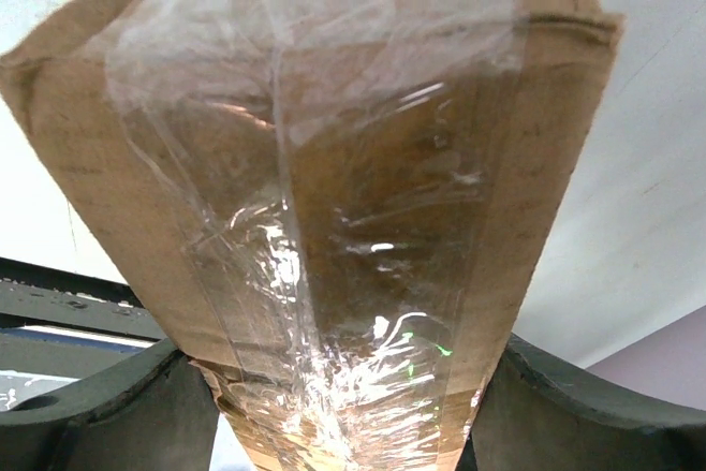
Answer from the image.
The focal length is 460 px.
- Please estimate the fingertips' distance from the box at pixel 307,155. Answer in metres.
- 0.091 m.
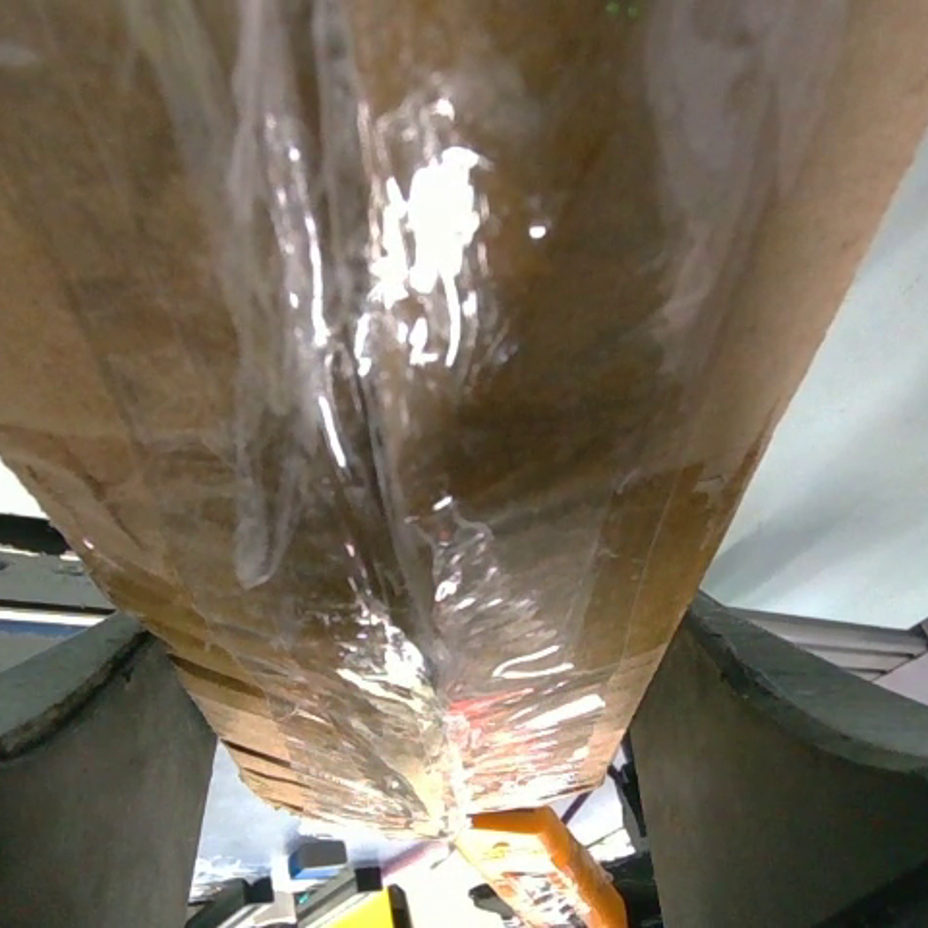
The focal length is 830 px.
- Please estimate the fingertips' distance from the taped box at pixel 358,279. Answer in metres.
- 0.102 m.
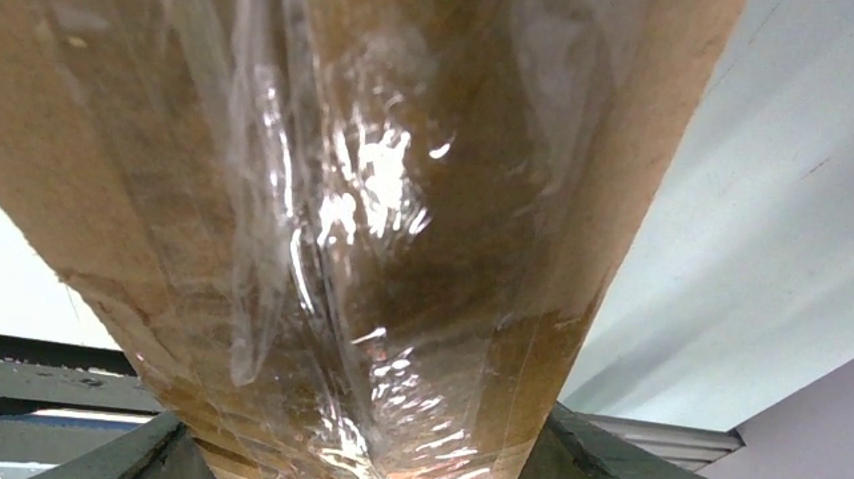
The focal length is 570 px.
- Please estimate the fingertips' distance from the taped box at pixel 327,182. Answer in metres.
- 0.103 m.
